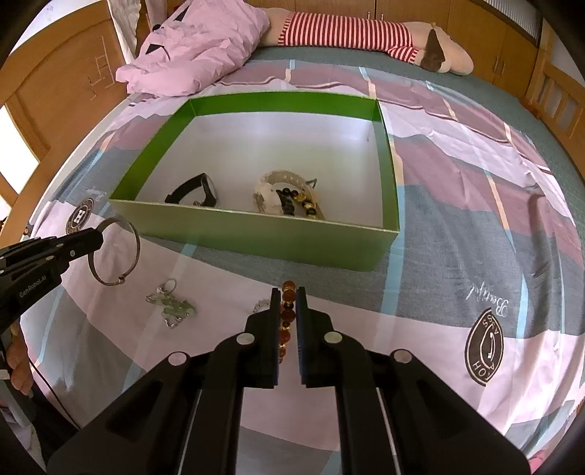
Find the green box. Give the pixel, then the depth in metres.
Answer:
[271,238], 0.178 metres

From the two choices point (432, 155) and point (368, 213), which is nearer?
point (368, 213)

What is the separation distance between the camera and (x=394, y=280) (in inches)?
7.67

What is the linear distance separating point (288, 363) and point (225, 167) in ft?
0.808

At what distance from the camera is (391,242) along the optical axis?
0.489ft

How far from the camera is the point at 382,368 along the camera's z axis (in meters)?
0.067

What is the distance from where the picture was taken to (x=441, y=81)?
1.606ft

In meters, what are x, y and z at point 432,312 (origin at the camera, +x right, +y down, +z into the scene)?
(0.136, 0.071, 0.174)

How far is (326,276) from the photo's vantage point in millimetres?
203

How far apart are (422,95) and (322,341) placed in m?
0.579

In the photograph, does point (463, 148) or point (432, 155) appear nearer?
point (432, 155)

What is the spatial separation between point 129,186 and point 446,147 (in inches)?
18.48

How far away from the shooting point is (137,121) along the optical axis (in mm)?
405

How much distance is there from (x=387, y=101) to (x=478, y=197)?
0.275 m

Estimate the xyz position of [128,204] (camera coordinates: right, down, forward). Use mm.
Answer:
(-156, -32, 177)

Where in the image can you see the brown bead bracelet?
(287, 311)

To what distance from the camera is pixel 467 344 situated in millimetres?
149

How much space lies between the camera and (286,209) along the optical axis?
20.5 cm

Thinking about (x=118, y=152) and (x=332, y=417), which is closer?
(x=332, y=417)
